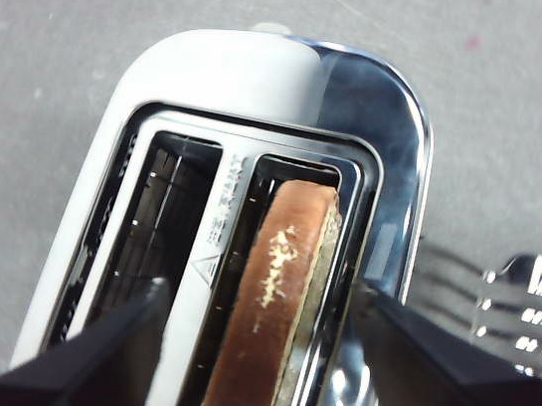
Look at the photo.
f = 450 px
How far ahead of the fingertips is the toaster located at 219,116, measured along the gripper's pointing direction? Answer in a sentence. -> Moving straight along its axis, the tool tip reaches the level of the toaster located at 219,116 after 9.6 cm.
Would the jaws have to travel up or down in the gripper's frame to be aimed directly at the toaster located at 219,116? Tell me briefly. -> You'd move up.
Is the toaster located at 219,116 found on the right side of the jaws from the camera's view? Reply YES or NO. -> NO
